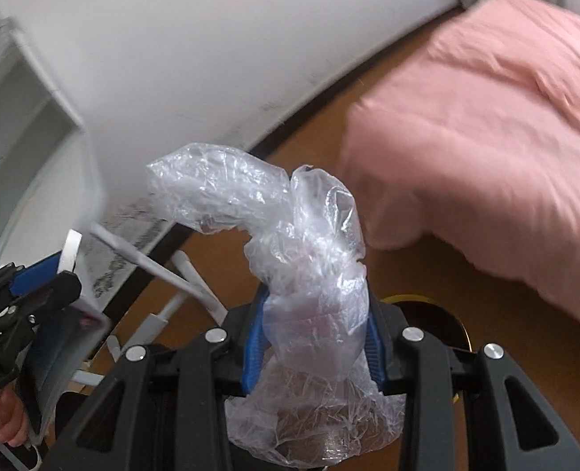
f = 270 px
Measured from the camera, the spot at (272, 49) is eighty-four centimetres away.
Measured from the camera, the spot at (350, 252) is ten centimetres away.
Measured from the camera, the spot at (471, 228) is thirty-six centimetres away.
